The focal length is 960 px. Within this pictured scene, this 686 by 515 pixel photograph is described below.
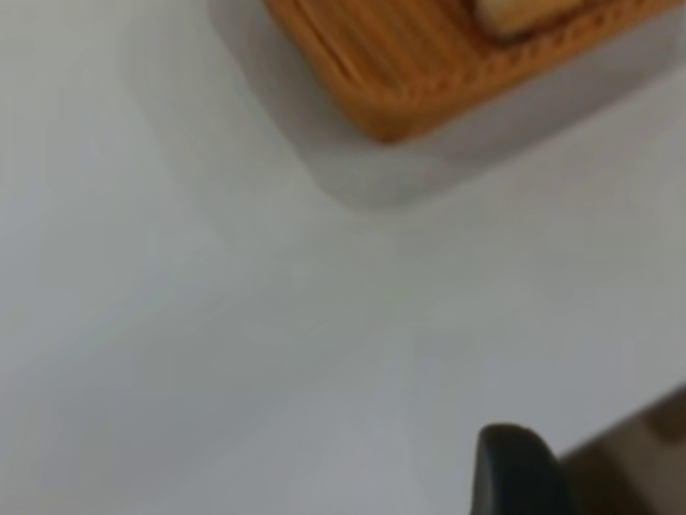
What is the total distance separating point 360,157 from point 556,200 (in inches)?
4.39

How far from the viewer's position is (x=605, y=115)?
0.57m

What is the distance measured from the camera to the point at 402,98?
0.45 m

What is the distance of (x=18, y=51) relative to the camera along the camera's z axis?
58.5 cm

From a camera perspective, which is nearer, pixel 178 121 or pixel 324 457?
pixel 324 457

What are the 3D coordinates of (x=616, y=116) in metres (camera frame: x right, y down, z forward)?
(0.156, -0.081, 0.567)

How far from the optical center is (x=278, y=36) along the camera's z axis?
0.59 metres

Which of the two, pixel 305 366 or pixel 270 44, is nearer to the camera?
pixel 305 366

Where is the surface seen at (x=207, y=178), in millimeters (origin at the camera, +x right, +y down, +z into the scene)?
(-77, -45, 546)

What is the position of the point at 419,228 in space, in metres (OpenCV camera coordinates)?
(0.042, -0.016, 0.533)

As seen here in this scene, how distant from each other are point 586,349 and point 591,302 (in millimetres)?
27

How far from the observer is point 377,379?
0.49 meters

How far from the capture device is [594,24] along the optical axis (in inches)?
18.76

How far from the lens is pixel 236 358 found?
0.50 m

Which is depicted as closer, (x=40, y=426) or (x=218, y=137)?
(x=40, y=426)

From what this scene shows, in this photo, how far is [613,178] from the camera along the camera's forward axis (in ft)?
1.80

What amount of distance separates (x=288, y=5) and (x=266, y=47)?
0.355 ft

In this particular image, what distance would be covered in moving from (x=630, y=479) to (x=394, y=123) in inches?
40.00

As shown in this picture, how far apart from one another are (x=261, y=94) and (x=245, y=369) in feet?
0.57

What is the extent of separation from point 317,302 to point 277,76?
150 millimetres

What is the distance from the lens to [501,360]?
500 millimetres
